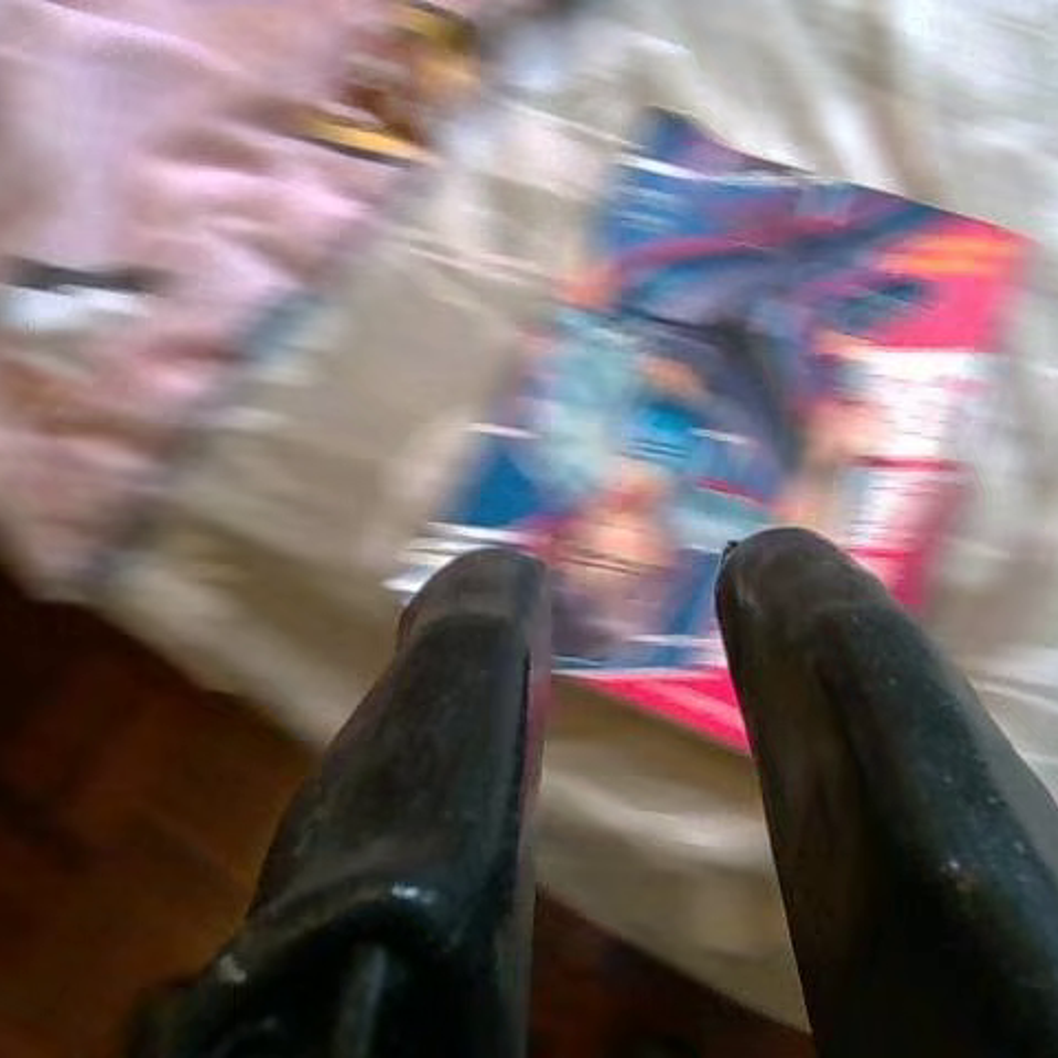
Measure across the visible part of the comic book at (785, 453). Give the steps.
Physical size ≈ 15.2 cm
Edge pixels: (539, 328), (942, 533)
Size in the image = sqrt((942 - 539)^2 + (533 - 328)^2) = 452 px
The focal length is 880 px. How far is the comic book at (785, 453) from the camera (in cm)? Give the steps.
Depth = focal length * physical size / size in the image = 880 * 15.2 / 452 = 29.6 cm
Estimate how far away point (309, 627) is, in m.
0.306
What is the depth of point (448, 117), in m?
0.334
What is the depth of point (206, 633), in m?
0.322
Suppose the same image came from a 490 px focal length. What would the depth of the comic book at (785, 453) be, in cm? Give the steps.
Depth = focal length * physical size / size in the image = 490 * 15.2 / 452 = 16.5 cm
